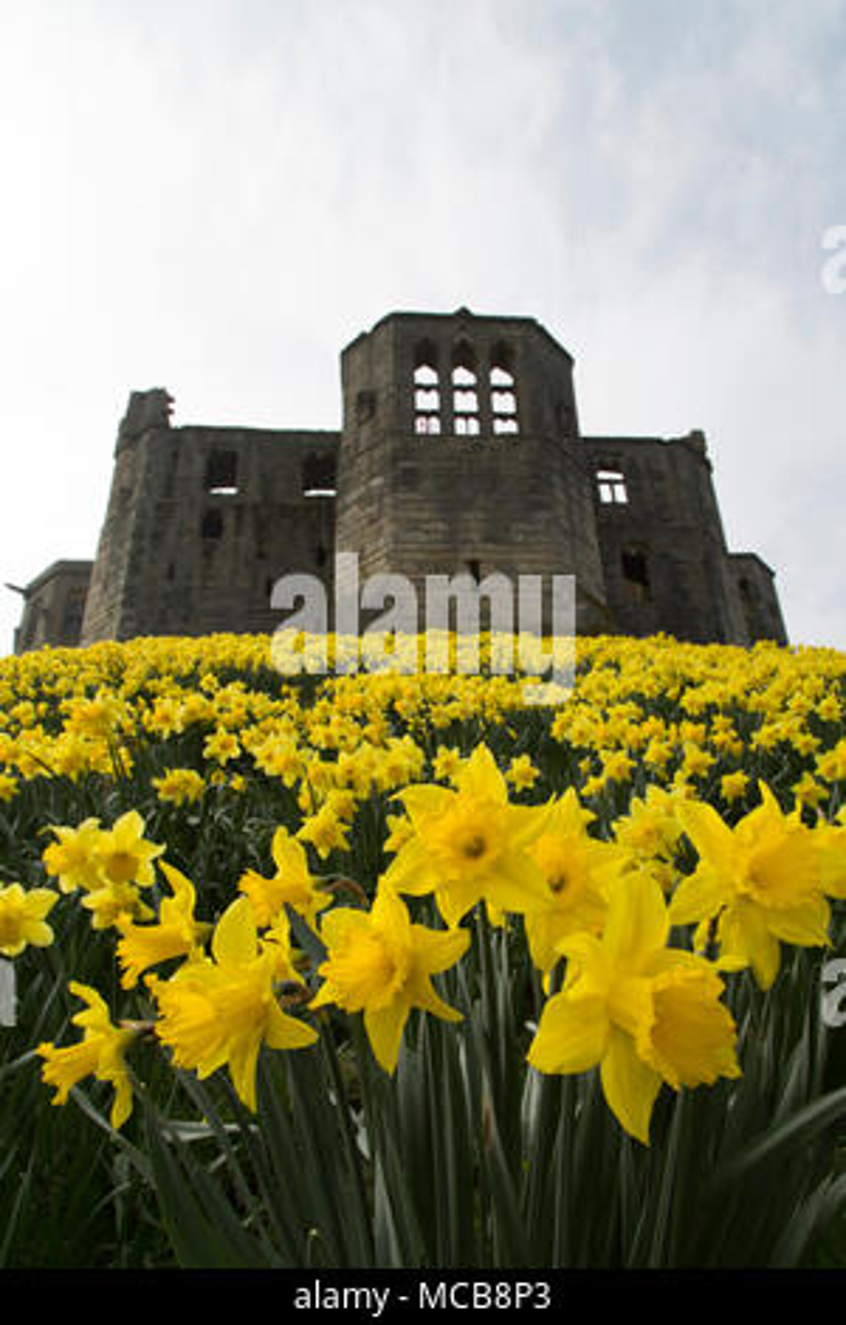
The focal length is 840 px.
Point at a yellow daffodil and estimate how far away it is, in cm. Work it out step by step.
Position in the image: (635, 1010)
Endpoints: (621, 880), (647, 1143)
Size in pixels = √((647 − 621)² + (1143 − 880)²) = 264 px
True size ≈ 9.0 cm
Depth = focal length × true size ÷ size in pixels = 840 × 9.0 ÷ 264 = 28.6 cm
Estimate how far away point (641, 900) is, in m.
0.290
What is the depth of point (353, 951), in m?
0.294
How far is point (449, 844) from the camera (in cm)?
29.4
